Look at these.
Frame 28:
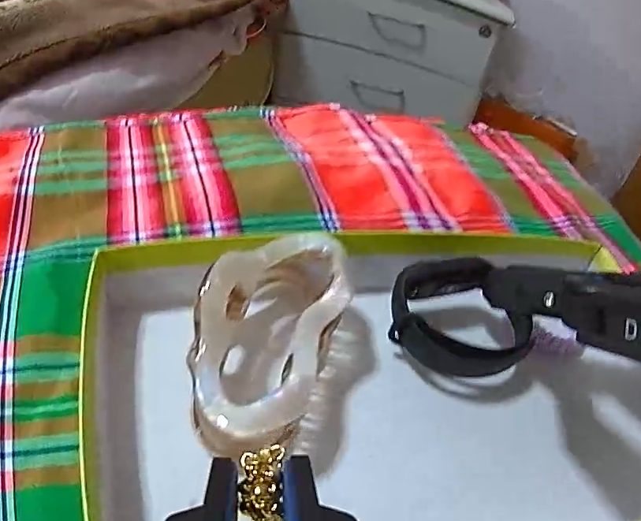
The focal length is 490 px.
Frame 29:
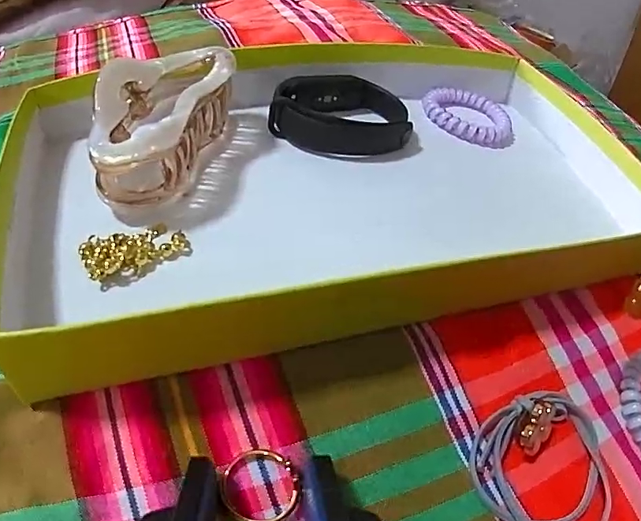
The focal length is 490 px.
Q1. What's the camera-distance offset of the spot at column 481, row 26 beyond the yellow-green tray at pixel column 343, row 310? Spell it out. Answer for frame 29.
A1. twenty-seven centimetres

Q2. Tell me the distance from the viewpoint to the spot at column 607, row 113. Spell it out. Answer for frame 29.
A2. thirty-two centimetres

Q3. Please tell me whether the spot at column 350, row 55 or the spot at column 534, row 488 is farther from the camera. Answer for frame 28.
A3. the spot at column 350, row 55

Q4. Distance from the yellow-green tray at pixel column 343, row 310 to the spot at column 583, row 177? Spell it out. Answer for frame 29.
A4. nineteen centimetres

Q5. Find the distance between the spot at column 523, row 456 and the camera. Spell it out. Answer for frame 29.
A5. thirteen centimetres

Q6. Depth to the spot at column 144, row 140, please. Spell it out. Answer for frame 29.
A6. fifteen centimetres

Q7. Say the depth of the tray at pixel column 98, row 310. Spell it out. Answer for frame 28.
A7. sixteen centimetres

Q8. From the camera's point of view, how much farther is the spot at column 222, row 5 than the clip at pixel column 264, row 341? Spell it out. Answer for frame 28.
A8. thirty-nine centimetres

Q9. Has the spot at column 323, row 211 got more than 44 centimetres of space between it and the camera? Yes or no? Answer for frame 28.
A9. no

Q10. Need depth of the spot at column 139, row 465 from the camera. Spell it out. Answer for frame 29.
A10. eleven centimetres

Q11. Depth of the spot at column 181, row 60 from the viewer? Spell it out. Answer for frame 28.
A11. fifty-seven centimetres

